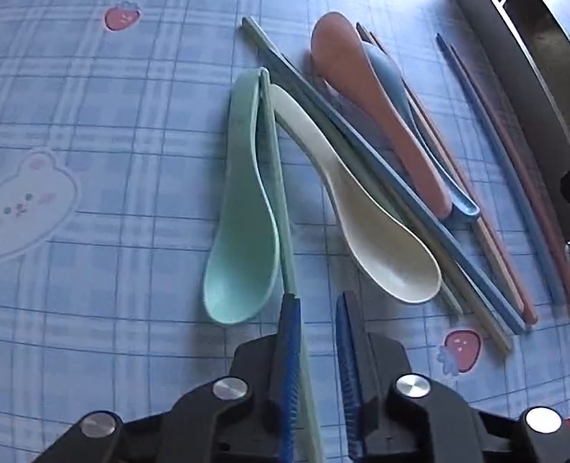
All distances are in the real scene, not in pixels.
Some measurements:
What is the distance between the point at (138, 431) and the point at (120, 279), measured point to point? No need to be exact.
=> 12 centimetres
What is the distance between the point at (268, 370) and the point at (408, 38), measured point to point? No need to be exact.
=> 29 centimetres
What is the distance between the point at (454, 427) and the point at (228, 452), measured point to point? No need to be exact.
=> 4 centimetres
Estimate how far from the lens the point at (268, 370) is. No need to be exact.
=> 9 centimetres
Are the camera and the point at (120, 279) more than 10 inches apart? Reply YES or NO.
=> NO
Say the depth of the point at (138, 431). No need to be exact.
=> 7 centimetres
